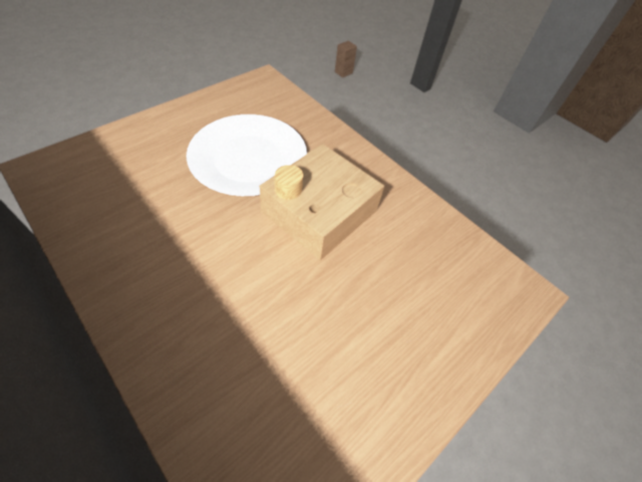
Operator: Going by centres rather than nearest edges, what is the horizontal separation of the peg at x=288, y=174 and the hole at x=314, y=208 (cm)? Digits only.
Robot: 6.7
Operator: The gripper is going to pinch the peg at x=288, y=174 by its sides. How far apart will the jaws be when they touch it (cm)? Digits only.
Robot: 5.2
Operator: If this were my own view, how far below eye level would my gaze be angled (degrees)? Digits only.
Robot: 55
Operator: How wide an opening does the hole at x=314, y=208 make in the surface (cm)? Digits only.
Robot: 2.2
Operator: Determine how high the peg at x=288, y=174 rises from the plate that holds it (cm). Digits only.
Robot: 3.9
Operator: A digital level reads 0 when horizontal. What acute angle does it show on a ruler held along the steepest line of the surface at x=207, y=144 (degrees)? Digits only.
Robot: 20
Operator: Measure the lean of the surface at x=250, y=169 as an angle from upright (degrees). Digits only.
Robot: 90
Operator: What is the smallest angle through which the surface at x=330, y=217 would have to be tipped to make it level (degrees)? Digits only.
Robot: 0
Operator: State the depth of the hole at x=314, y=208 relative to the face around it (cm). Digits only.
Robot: 1.6
